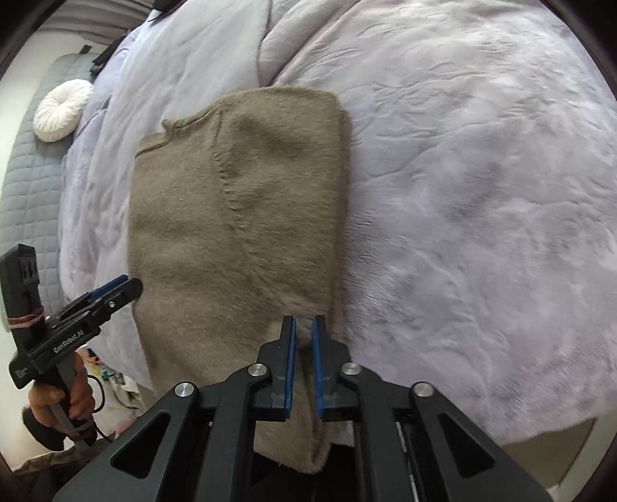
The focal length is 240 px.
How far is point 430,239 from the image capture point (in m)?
0.112

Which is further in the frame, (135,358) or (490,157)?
(135,358)

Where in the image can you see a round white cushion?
(62,110)

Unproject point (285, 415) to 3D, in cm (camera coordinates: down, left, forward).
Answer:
(4.8, 0.6, 6.3)

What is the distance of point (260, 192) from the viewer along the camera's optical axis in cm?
12.7

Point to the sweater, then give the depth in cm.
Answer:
(239,216), 13.0 cm

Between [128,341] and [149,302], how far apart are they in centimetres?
17.0

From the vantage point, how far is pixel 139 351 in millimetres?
245

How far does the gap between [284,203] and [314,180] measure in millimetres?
20

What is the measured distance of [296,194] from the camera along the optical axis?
121 millimetres

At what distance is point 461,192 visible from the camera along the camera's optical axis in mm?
104

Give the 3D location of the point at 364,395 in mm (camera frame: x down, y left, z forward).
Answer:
(40, -18, 62)

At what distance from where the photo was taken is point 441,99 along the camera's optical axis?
0.337 feet

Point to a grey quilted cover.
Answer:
[27,192]

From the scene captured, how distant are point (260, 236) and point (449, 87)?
15.5 centimetres

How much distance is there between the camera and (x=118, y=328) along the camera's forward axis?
0.271 m

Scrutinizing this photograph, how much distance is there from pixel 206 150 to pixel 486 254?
0.637 feet

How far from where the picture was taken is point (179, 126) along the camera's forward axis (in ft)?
0.577

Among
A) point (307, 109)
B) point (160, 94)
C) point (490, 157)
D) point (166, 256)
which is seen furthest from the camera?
point (160, 94)

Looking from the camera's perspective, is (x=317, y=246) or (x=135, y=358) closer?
(x=317, y=246)
